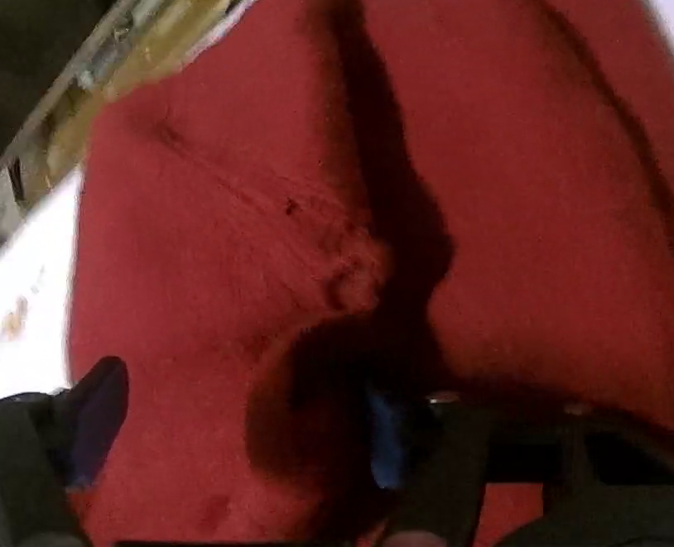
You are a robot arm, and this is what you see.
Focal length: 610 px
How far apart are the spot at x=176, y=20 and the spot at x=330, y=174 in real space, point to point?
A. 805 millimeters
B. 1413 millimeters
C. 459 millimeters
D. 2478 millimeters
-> A
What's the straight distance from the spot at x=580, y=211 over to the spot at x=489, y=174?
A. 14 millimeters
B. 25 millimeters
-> B
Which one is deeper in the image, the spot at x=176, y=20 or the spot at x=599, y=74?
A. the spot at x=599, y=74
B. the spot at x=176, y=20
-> B
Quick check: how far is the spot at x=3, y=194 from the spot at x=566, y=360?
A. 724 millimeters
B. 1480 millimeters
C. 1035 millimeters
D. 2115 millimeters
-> B
